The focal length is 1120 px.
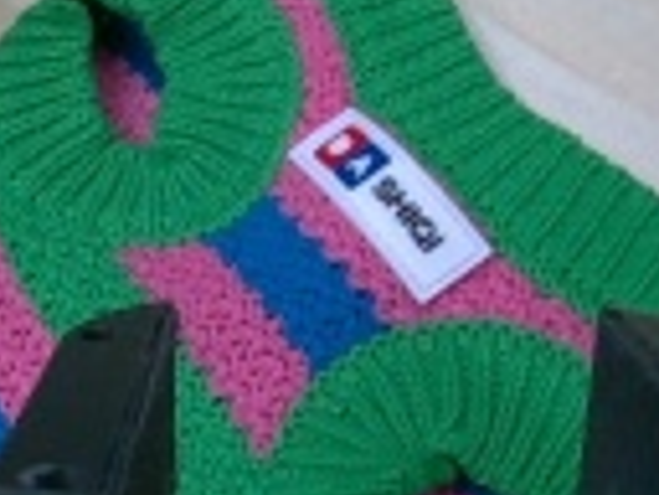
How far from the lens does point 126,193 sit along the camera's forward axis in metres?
0.196

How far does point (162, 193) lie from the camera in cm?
19.6

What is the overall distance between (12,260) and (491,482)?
0.088 m

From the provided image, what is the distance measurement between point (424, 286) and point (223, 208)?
39 mm

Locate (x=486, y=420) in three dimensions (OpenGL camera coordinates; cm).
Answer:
(2.3, -2.5, -16.4)

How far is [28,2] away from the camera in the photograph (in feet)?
0.762

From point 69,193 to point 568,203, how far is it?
0.085 metres

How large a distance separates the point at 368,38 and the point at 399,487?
0.270 ft

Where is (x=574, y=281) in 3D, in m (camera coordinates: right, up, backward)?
(0.037, -0.005, -0.173)

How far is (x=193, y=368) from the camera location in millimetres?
177

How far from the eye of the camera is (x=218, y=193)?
193mm

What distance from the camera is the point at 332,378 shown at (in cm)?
17.3

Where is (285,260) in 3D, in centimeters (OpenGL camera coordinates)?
(-0.7, -0.2, -18.3)

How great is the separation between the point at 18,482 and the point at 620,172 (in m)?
0.129

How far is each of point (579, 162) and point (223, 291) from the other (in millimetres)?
60

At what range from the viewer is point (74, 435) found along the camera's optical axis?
2.99 inches

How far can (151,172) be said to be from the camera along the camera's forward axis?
0.199 meters

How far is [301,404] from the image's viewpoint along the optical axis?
0.565 feet
